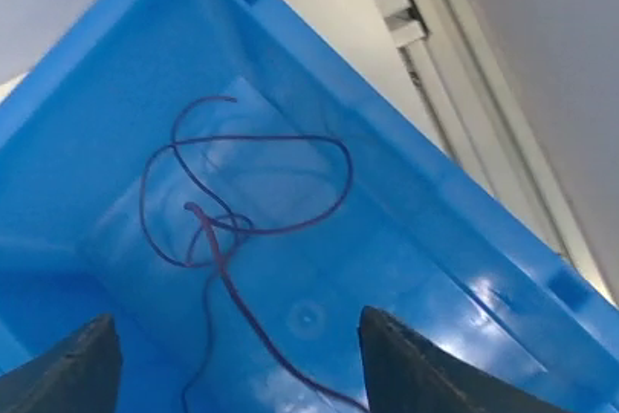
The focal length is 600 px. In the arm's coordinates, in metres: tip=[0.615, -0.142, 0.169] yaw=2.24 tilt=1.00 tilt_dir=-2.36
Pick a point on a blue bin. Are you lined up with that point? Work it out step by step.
Blue bin: pixel (61, 182)
Going straight down, the gripper lands at: (293, 317)
Gap right in the image: about -0.091 m
Gap up in the image: about 0.057 m
Image right, in the arm's axes = (cos(yaw), sin(yaw)) = (cos(2.24), sin(2.24)) = (-0.620, 0.784)
Image up, in the arm's axes = (-sin(yaw), cos(yaw)) = (-0.784, -0.620)
Move = gap right * image right + gap up * image up = -0.091 * (-0.620, 0.784) + 0.057 * (-0.784, -0.620) = (0.012, -0.107) m
Goal = tip + move = (0.615, -0.142) + (0.012, -0.107) = (0.627, -0.249) m
Distance to move = sqrt(0.012^2 + (-0.107)^2) = 0.108 m
Lined up (within 0.02 m)? 0.108 >= 0.02, so no
